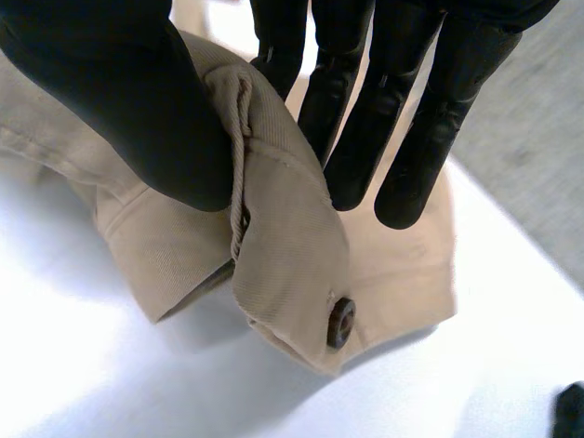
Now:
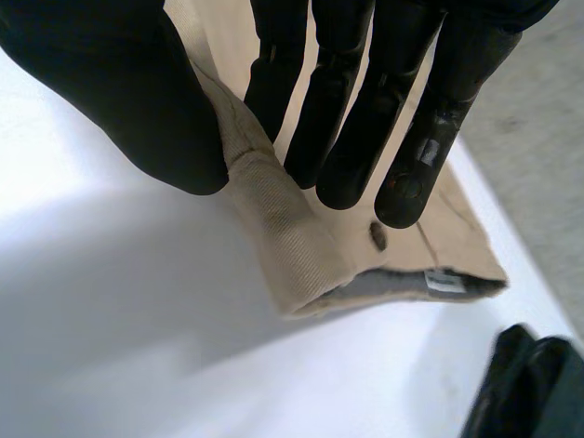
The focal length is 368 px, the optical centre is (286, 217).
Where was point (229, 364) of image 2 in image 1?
out of view
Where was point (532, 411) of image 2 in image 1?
out of view
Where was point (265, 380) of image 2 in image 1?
out of view
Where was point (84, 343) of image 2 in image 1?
out of view
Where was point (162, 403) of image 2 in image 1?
out of view
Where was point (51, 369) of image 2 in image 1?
out of view
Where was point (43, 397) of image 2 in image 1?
out of view
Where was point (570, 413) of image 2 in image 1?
out of view
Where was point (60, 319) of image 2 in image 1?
out of view
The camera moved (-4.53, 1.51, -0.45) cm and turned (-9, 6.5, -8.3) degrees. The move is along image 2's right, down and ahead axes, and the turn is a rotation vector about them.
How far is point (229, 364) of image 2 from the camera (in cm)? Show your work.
In image 1: out of view, so can't triangulate
Estimated depth: about 18.8 cm
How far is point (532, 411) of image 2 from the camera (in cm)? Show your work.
In image 1: out of view, so can't triangulate
Estimated depth: about 26.5 cm
